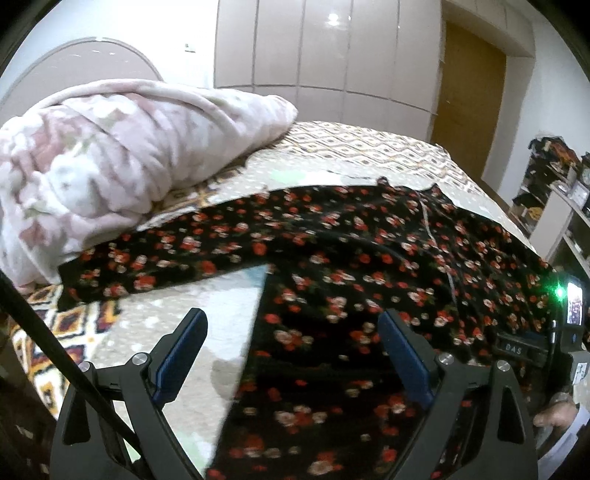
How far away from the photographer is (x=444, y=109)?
1957 millimetres

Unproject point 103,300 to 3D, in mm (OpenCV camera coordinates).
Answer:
(-265, 74, 228)

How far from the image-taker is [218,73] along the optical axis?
169.0 centimetres

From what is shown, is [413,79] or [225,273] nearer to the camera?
[225,273]

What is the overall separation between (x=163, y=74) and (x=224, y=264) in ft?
5.797

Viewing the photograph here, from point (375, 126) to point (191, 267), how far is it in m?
2.175

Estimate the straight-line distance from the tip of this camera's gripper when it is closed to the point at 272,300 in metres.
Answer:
0.119

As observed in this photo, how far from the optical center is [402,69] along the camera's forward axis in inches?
55.47

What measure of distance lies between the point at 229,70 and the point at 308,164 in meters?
1.951

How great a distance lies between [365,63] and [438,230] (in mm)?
1983

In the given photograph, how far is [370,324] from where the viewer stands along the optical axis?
22.7 centimetres

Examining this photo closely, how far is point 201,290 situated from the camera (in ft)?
0.846

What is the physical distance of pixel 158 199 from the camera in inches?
15.42

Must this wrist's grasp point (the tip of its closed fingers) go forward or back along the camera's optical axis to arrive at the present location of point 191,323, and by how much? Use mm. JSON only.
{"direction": "back", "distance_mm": 37}

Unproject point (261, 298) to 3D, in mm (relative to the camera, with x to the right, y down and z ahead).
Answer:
(-36, 56, 246)

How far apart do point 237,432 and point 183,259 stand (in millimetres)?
217

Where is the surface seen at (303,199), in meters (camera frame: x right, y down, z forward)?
(0.019, -0.091, 0.429)

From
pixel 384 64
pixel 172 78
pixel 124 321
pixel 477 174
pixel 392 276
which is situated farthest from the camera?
pixel 477 174

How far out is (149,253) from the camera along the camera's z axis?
0.290 m

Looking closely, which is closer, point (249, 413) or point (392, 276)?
point (249, 413)

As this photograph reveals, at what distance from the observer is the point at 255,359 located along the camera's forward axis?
18.6 cm

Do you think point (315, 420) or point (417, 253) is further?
point (417, 253)

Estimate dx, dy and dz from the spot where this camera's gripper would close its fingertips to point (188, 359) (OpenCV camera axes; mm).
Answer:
(-46, 14, -47)

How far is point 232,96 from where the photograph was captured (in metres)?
0.479

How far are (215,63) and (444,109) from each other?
8.826 feet

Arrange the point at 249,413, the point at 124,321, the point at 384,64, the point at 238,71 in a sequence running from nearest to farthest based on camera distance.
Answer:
the point at 249,413 → the point at 124,321 → the point at 384,64 → the point at 238,71

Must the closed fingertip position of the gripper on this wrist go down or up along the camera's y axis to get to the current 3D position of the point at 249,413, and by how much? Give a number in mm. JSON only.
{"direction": "down", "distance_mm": 91}
